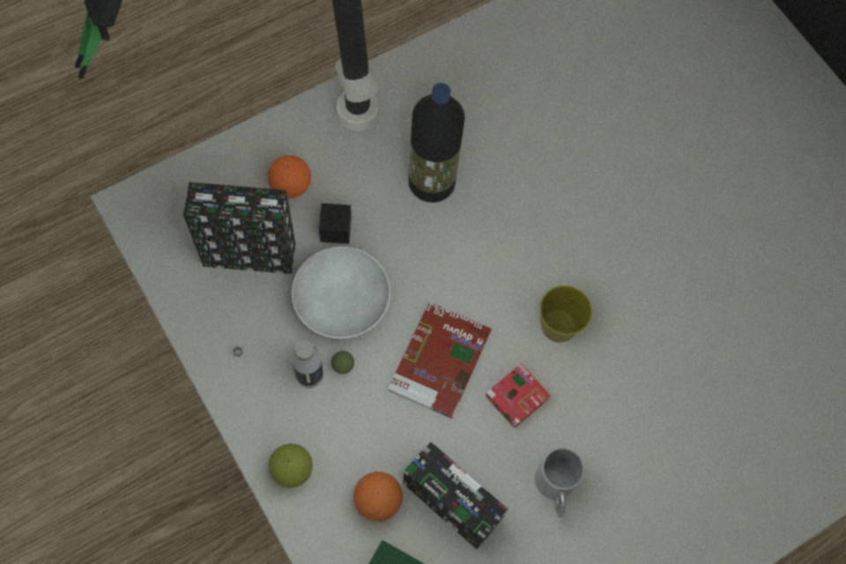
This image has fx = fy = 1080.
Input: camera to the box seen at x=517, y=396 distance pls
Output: 1.82 metres.
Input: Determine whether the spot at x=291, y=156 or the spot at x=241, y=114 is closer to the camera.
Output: The spot at x=291, y=156.
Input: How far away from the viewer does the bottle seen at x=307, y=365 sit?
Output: 1.74 metres.
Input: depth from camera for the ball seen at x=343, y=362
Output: 1.82 metres.
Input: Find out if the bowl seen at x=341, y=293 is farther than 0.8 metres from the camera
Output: Yes.
